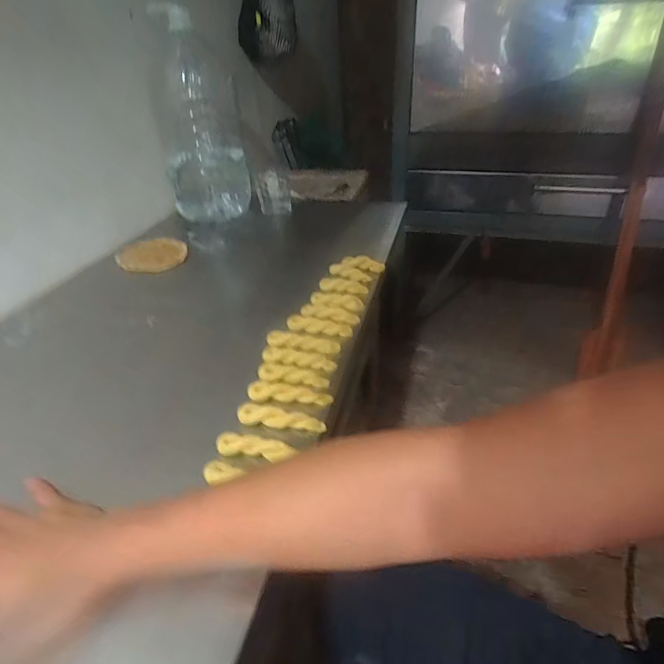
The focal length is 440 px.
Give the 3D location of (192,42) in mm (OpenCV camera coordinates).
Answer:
(-289, -598, 898)

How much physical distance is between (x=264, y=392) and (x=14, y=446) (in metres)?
0.457

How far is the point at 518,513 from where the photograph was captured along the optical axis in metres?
0.268

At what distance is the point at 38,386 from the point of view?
0.728 metres

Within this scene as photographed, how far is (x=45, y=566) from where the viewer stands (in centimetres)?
33.8

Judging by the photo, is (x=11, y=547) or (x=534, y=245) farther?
(x=534, y=245)

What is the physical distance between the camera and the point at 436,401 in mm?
1693

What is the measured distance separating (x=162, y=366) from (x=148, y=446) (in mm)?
159

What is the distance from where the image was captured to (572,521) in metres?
0.253

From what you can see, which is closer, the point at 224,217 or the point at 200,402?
the point at 200,402

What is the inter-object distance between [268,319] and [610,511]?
85.4 cm

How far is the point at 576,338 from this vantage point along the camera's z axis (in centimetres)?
195.3

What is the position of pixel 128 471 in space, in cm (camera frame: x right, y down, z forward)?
(-37.4, 25.7, 81.3)

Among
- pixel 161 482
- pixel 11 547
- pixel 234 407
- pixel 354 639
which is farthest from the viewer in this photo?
pixel 234 407

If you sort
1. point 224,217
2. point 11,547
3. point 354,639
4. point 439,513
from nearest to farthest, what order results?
1. point 439,513
2. point 11,547
3. point 354,639
4. point 224,217

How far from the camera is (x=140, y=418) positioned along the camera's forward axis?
2.782 ft

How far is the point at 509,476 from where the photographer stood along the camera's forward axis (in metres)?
0.272

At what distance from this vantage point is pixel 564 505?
0.835 ft

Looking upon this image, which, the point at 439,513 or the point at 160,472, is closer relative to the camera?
the point at 439,513

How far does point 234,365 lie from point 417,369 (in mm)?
956

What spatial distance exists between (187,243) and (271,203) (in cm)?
24.4

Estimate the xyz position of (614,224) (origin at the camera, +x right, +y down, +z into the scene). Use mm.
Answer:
(930, -356, 1445)

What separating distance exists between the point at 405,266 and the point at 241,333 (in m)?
1.068
